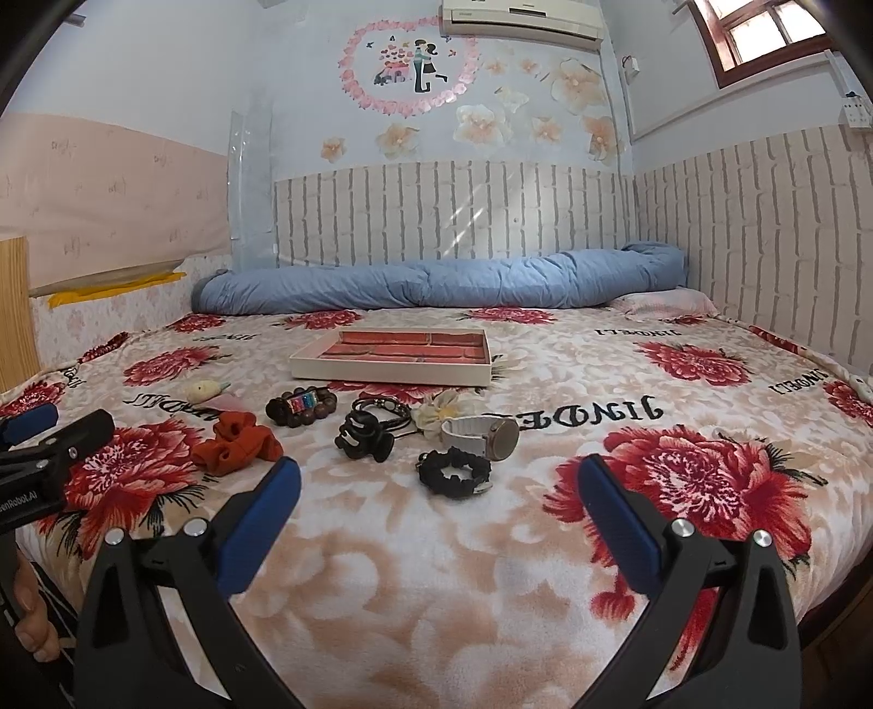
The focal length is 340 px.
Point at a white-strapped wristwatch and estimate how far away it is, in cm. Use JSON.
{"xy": [489, 437], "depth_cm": 31.3}
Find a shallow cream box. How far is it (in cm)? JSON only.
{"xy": [307, 365], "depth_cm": 53.0}
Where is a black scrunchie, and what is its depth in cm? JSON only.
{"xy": [431, 463], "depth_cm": 27.9}
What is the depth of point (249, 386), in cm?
49.7
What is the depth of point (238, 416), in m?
0.314
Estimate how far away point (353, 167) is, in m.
1.396
